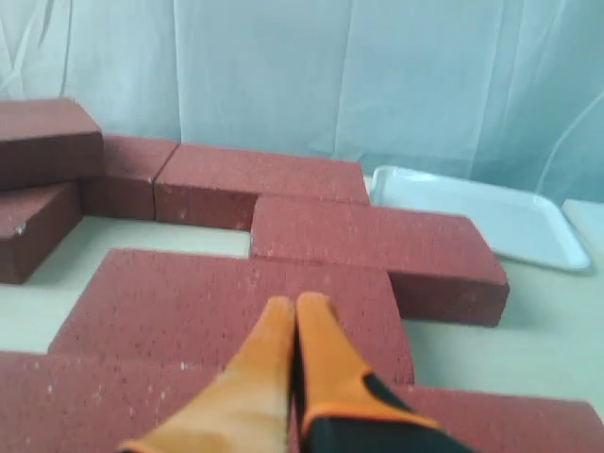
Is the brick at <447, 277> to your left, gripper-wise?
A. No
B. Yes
A. No
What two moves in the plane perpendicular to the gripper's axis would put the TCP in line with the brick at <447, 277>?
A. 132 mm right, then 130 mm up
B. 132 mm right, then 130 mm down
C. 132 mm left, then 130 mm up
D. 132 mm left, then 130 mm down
B. 132 mm right, then 130 mm down
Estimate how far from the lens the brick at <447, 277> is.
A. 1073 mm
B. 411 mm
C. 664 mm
B. 411 mm
